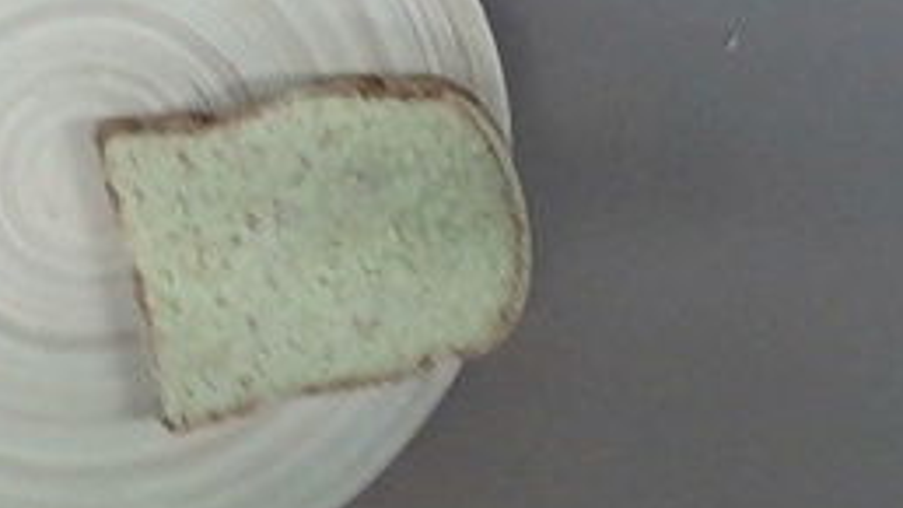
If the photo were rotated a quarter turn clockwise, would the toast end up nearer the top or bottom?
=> Top.
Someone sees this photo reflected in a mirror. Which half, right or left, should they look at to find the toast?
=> Right.
